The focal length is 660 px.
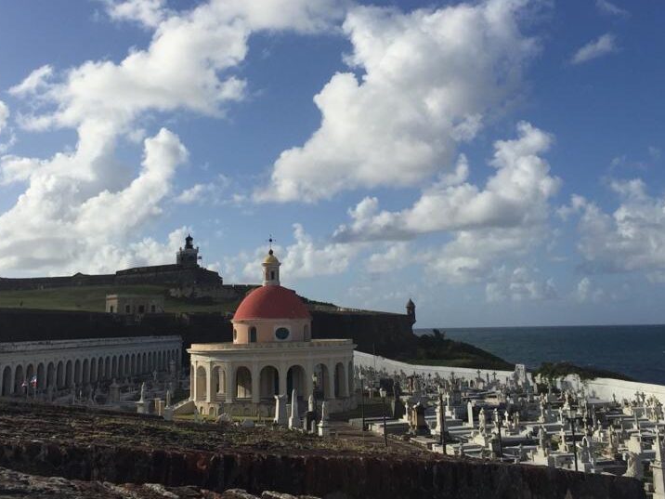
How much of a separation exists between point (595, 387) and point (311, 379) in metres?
19.2

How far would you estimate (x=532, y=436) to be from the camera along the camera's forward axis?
95.5ft

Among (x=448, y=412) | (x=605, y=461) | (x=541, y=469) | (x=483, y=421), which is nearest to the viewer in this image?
(x=541, y=469)

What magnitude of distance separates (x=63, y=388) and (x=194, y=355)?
13956mm

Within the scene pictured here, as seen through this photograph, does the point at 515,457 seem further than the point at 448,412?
No

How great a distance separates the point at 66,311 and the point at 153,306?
14.5 metres

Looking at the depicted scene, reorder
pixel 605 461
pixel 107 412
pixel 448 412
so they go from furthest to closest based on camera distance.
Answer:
1. pixel 448 412
2. pixel 605 461
3. pixel 107 412

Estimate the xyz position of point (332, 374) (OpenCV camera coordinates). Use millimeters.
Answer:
(-51, 7329, 38579)

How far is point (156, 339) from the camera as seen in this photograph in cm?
6546

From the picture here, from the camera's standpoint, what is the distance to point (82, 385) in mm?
48226

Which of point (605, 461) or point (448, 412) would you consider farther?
point (448, 412)

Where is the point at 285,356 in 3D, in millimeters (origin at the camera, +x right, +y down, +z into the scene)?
(-2697, 6119, 37375)

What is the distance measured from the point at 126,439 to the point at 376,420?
88.9ft

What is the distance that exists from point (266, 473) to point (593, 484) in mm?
5065

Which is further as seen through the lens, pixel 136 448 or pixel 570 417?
pixel 570 417

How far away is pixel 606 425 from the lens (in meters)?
32.4

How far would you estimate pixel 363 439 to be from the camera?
26.8 m

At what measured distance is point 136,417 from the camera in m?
13.3

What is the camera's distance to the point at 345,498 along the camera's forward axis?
7509mm

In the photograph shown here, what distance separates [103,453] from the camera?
22.2 ft

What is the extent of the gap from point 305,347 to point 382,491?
98.0 ft

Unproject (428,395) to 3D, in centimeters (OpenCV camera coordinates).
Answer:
(620, 948, 4295)

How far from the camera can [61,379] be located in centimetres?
4689
